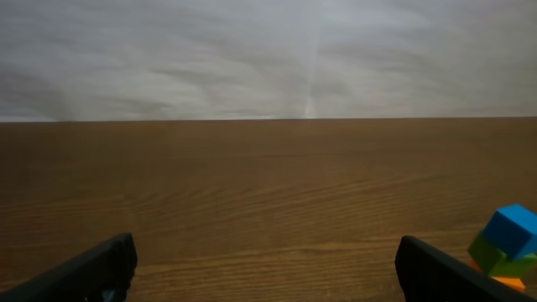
What's the camera's distance to the small blue cube at (509,231)?
Answer:
0.228 meters
Before grasping the small blue cube at (509,231), does the gripper need to go left?
Answer:
no
